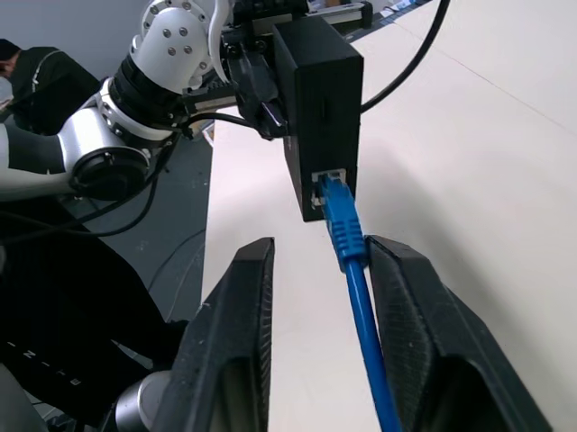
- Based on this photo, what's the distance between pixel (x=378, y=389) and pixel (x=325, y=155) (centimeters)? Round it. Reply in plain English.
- Measured point to point, pixel (x=378, y=389) and pixel (x=325, y=155) are 8 cm apart.
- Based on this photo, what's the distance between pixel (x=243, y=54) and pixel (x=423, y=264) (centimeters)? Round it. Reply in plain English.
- Measured point to point, pixel (x=243, y=54) and pixel (x=423, y=264) are 14 cm apart.
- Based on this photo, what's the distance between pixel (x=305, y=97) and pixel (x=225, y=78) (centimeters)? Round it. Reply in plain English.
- Measured point to point, pixel (x=305, y=97) and pixel (x=225, y=78) are 12 cm apart.
